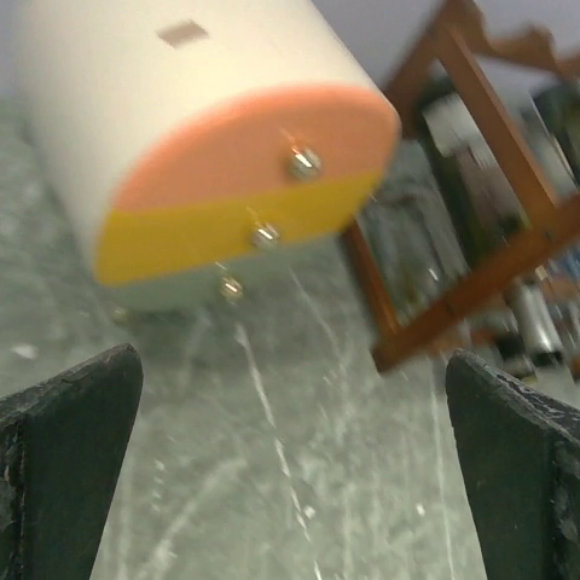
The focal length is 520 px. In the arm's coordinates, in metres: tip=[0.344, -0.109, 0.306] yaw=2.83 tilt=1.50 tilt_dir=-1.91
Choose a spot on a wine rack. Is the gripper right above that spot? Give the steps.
Wine rack: at (572, 220)
Spot straight below the gripper: (127, 530)
Error right in the picture ≈ 0.212 m
Error up in the picture ≈ 0.167 m
Picture right, in the arm's axes = (cos(yaw), sin(yaw)) = (cos(2.83), sin(2.83)) = (-0.952, 0.307)
Picture up, in the arm's axes = (-sin(yaw), cos(yaw)) = (-0.307, -0.952)
Move = error right * picture right + error up * picture up = 0.212 * (-0.952, 0.307) + 0.167 * (-0.307, -0.952) = (-0.253, -0.094) m
New position = tip + move = (0.344, -0.109) + (-0.253, -0.094) = (0.091, -0.203) m
Length of the move = sqrt((-0.253)^2 + (-0.094)^2) = 0.270 m
Lined up (within 0.02 m)? 0.270 >= 0.02, so no
